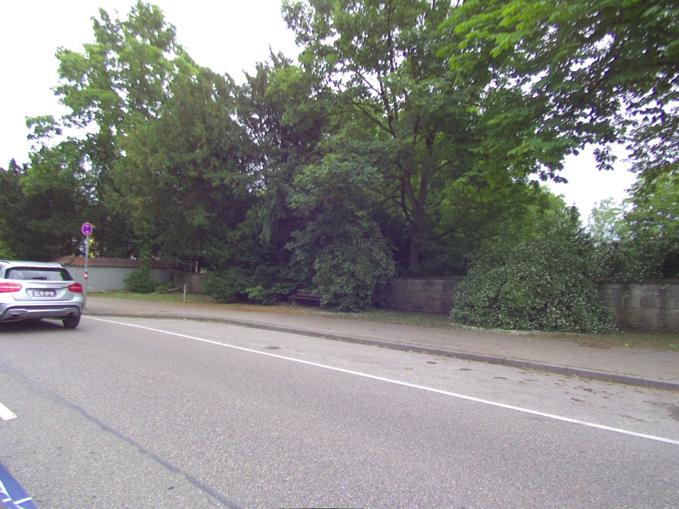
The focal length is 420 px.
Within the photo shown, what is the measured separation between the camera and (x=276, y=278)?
1895 cm

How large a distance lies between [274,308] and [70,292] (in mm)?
8505

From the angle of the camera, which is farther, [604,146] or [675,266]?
[675,266]

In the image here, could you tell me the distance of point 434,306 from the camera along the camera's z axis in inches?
604

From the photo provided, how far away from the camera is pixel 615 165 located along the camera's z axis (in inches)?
463

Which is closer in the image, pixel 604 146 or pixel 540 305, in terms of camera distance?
pixel 540 305

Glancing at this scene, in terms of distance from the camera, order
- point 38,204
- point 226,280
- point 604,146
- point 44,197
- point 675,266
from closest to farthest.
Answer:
point 604,146
point 675,266
point 226,280
point 44,197
point 38,204

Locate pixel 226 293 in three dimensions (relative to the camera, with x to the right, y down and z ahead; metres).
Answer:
(-4.78, 1.60, 17.69)

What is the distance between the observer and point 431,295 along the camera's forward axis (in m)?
15.5

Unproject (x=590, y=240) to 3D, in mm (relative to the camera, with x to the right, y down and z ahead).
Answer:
(7920, -429, 13682)

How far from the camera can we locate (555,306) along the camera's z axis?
10932 mm

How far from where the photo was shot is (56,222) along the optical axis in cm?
2232

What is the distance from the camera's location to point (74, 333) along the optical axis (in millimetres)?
9089

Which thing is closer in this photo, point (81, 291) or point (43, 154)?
point (81, 291)

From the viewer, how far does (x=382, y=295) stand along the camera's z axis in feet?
55.1

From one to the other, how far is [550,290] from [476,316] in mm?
1923

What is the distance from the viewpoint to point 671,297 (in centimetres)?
1127

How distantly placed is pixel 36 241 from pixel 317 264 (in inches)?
695

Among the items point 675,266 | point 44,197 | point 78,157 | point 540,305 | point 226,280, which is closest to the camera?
point 540,305

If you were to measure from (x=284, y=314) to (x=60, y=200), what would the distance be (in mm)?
18304

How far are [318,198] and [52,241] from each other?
1906 centimetres

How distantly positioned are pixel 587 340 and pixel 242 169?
1443 centimetres

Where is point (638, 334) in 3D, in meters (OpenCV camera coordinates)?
(7.26, 1.89, 10.57)
